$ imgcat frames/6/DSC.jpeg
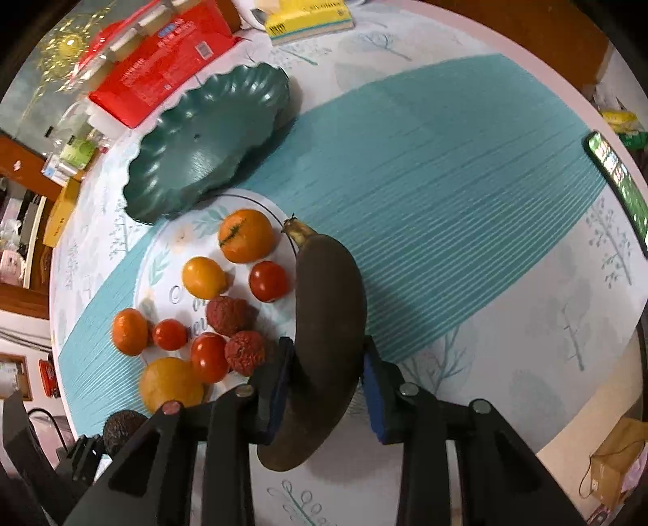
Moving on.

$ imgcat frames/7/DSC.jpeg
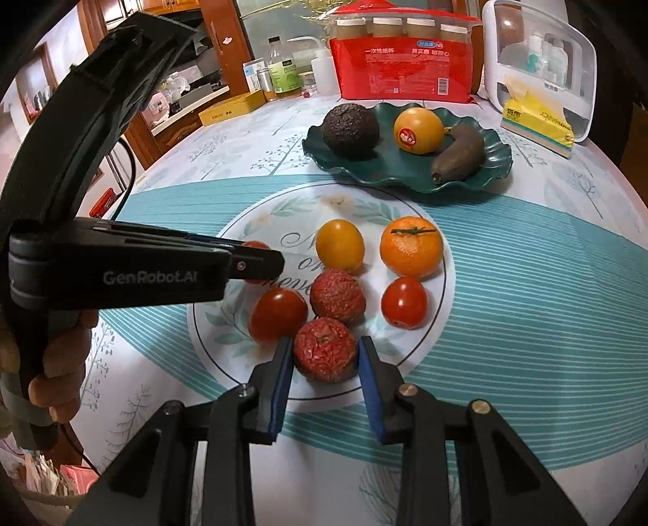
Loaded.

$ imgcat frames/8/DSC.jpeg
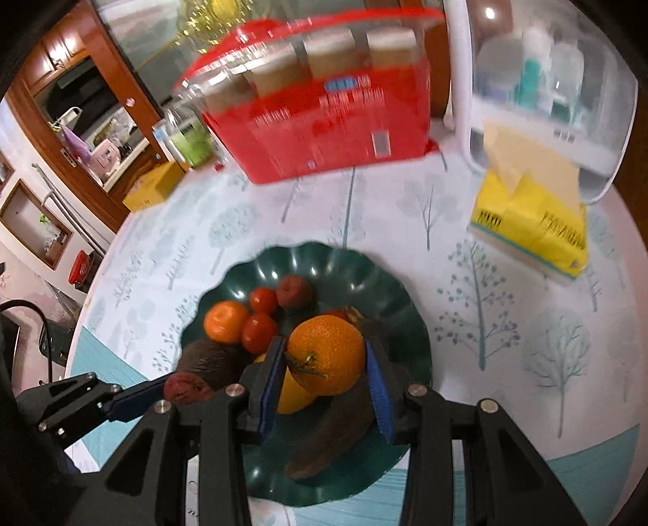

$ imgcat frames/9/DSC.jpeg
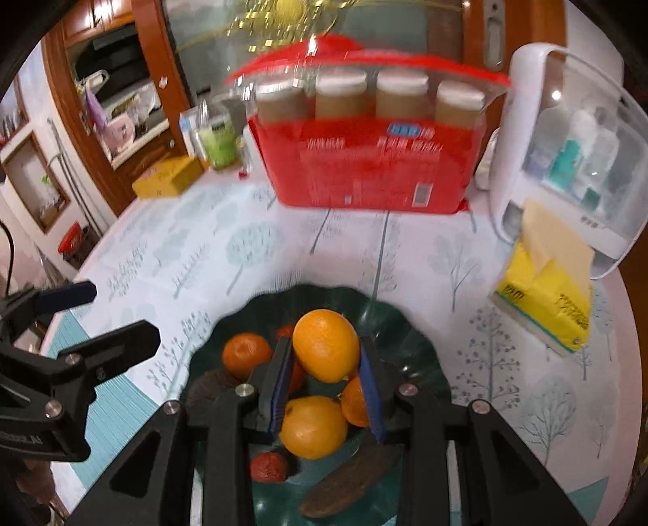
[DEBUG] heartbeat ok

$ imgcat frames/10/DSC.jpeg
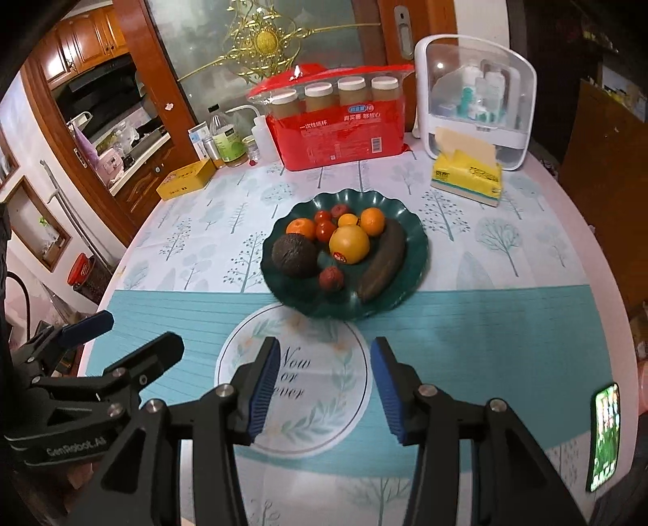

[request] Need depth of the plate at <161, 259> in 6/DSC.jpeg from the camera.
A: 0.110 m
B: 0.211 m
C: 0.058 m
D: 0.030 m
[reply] B
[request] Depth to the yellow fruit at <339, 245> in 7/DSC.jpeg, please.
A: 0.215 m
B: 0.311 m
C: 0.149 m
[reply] C
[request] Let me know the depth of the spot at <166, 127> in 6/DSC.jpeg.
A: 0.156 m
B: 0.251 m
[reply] B
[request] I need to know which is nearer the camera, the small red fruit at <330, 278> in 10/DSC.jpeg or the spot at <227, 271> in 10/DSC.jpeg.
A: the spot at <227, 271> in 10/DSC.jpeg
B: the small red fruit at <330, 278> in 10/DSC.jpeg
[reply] B
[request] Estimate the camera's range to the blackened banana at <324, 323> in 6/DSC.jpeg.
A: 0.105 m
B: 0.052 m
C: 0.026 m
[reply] A
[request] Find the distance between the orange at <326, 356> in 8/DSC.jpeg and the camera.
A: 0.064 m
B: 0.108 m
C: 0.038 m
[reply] B
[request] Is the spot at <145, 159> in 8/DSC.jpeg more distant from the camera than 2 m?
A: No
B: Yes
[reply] A
